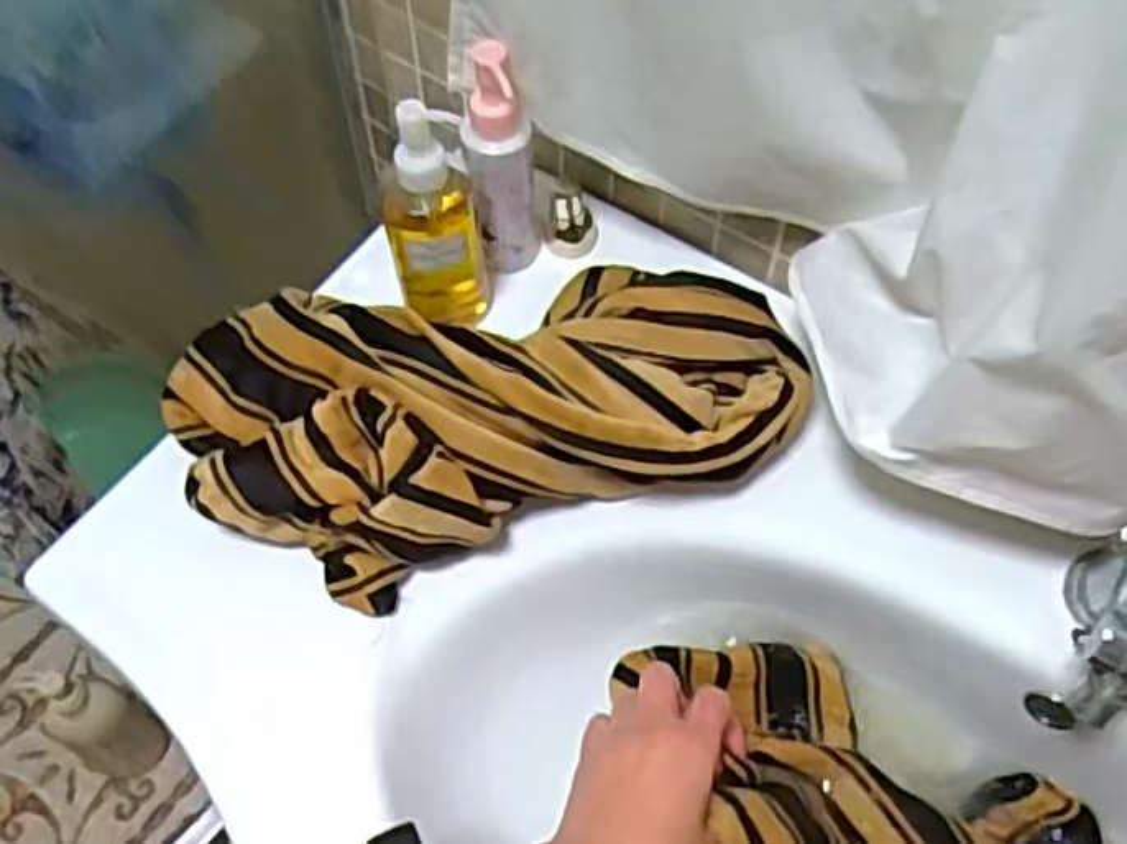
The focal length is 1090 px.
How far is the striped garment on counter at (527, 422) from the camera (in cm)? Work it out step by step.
Edge pixels: (193, 507), (756, 291)
Actual size ≈ 33.2 cm
Size in pixels = √((756 - 193)² + (507 - 291)²) = 603 px
Depth = focal length × actual size / size in pixels = 1090 × 33.2 / 603 = 60.0 cm
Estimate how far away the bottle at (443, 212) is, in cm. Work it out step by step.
Edge pixels: (409, 99), (449, 322)
Actual size ≈ 12.9 cm
Size in pixels = √((449 - 409)² + (322 - 99)²) = 227 px
Depth = focal length × actual size / size in pixels = 1090 × 12.9 / 227 = 61.9 cm
